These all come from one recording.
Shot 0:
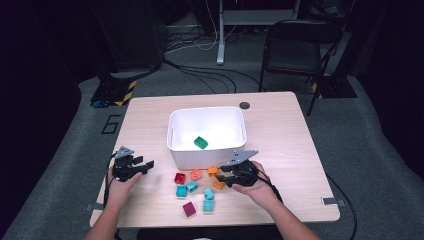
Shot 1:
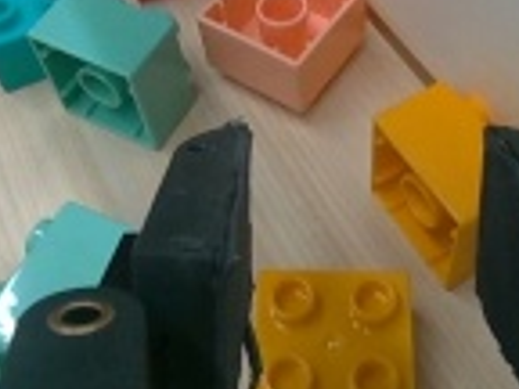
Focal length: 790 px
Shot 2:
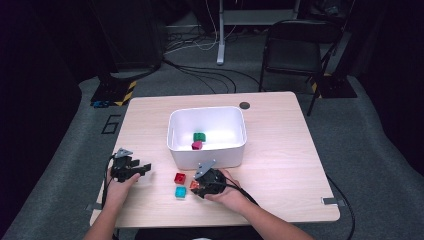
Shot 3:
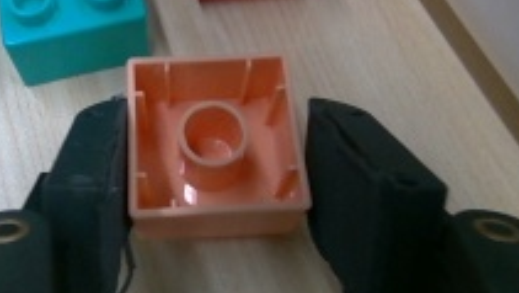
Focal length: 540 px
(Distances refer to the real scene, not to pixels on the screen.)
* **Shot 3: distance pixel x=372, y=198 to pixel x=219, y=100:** 1.5 inches
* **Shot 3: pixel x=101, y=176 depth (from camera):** 2.8 inches
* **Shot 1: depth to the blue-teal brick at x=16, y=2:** 8.4 inches
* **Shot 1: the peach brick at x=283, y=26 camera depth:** 7.7 inches
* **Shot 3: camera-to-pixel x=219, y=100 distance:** 4.0 inches
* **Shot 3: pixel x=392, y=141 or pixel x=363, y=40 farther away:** Pixel x=363, y=40
